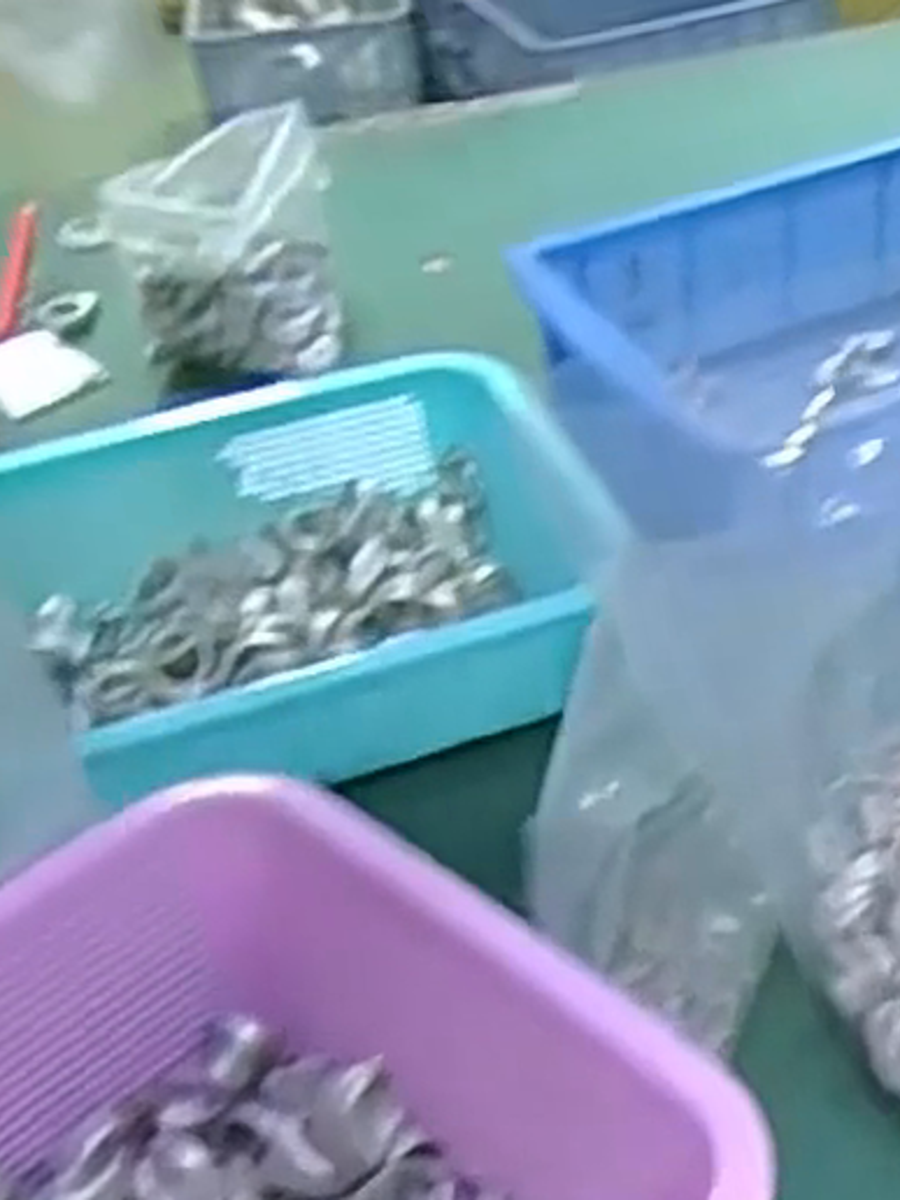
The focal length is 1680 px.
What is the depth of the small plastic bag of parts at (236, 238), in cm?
80.0
